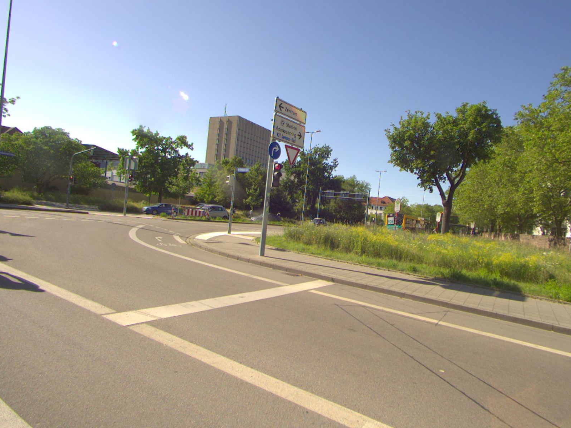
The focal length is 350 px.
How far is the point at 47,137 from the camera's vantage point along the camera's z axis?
135 ft

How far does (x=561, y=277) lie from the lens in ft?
34.3

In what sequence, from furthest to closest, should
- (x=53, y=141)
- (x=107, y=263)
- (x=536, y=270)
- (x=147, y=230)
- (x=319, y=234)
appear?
(x=53, y=141) → (x=147, y=230) → (x=319, y=234) → (x=536, y=270) → (x=107, y=263)

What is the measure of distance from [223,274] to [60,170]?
38245mm

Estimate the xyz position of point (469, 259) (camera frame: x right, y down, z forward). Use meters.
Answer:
(6.47, 1.56, 12.03)

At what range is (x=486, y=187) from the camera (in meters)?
49.9

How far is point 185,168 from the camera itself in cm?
5383

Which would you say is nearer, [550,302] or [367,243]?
[550,302]

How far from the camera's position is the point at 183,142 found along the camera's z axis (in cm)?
5616

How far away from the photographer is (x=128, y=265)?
843 centimetres

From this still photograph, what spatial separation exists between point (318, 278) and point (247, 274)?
200 cm

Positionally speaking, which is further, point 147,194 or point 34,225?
point 147,194

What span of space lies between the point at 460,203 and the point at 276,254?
47.2 meters

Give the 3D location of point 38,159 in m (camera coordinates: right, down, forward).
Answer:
(-26.33, -5.53, 39.05)

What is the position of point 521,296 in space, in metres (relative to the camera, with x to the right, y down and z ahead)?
(6.51, 2.20, 9.36)

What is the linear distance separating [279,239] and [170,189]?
111ft

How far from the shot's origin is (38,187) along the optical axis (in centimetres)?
4277

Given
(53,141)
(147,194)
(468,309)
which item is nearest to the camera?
(468,309)

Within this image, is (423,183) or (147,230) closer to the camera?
(147,230)

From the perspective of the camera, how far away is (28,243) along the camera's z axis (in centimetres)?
981

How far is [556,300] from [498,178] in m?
38.6

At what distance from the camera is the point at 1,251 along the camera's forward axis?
827 cm

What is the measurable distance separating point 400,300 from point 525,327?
2.52 m
